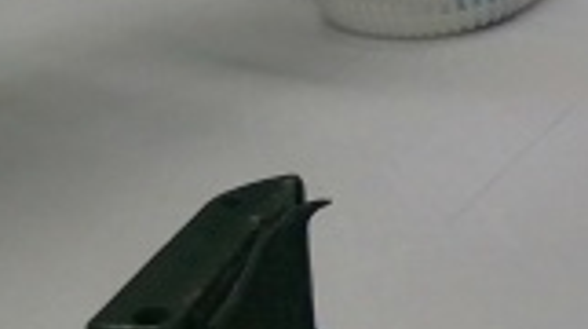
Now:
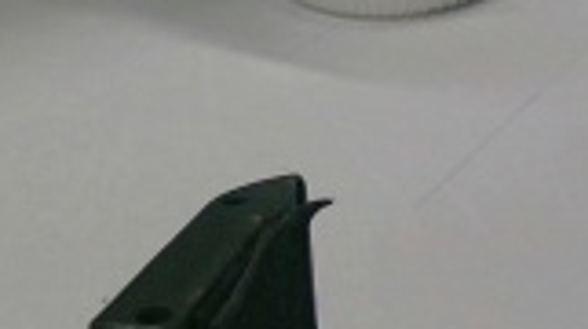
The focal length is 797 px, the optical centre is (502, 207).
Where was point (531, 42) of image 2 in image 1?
[561, 58]
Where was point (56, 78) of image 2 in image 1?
[102, 103]
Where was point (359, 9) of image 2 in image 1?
[392, 30]
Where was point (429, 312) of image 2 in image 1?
[459, 327]
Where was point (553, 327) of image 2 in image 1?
out of view
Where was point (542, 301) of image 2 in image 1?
[571, 315]
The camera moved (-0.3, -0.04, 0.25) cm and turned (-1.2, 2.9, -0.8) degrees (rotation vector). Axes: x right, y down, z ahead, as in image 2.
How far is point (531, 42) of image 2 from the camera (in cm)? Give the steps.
Same point in image 1: (561, 58)
Lens distortion: small
Without the rotation = (561, 58) rotated by (1.2, -2.9, 0.8) degrees = (523, 42)
Disparity in x = 523 - 531 = -8 px, too small to triangulate
Depth ≈ 32.6 cm
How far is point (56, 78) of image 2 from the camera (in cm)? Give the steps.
Same point in image 1: (102, 103)
Lens distortion: small
Without the rotation = (102, 103) rotated by (1.2, -2.9, 0.8) degrees = (50, 77)
Disparity in x = 50 - 56 = -6 px, too small to triangulate
Depth ≈ 34.8 cm
